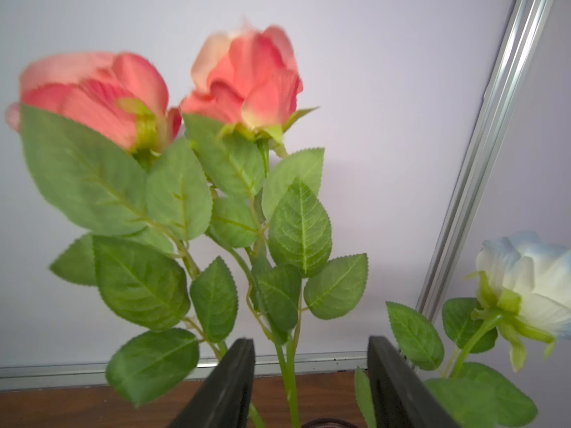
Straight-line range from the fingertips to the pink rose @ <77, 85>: 14.9 centimetres.
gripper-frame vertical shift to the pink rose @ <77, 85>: Up by 8.8 centimetres.
